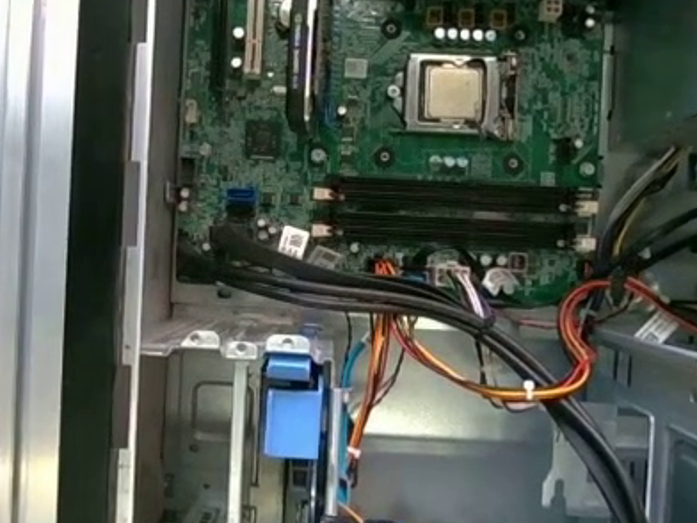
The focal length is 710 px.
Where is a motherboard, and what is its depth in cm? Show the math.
Location: (395, 41)
Endpoints: (185, 51), (604, 86)
Size in the image = sqrt((604 - 185)^2 + (86 - 51)^2) = 420 px
Real size: about 24.6 cm
Distance = focal length * real size / size in the image = 710 * 24.6 / 420 = 41.6 cm
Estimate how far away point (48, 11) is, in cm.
43.2
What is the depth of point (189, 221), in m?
0.412
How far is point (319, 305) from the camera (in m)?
0.342
